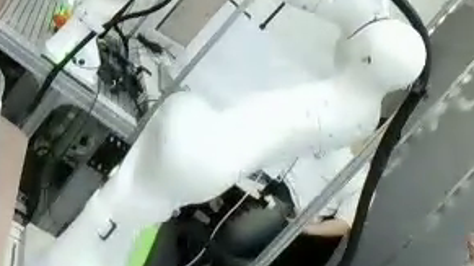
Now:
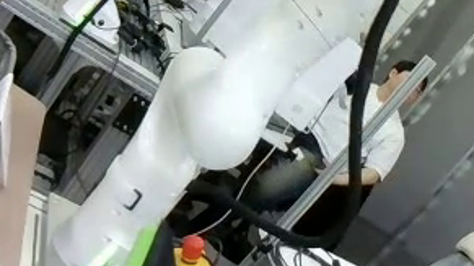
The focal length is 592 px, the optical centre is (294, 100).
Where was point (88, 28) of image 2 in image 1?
[69, 66]
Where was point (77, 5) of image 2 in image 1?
[59, 43]
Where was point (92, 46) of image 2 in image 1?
[71, 84]
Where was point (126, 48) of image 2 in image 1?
[104, 88]
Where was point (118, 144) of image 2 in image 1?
[91, 182]
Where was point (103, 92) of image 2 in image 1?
[78, 132]
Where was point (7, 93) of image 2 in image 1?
out of view
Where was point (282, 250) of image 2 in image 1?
out of view
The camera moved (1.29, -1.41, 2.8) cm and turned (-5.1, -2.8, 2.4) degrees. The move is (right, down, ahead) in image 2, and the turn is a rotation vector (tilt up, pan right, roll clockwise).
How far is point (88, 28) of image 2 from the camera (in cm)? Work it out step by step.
Same point in image 1: (69, 66)
Lens distortion: too large to triangulate
Depth ≈ 177.6 cm
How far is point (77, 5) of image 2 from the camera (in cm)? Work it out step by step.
Same point in image 1: (59, 43)
Lens distortion: too large to triangulate
Depth ≈ 175.9 cm
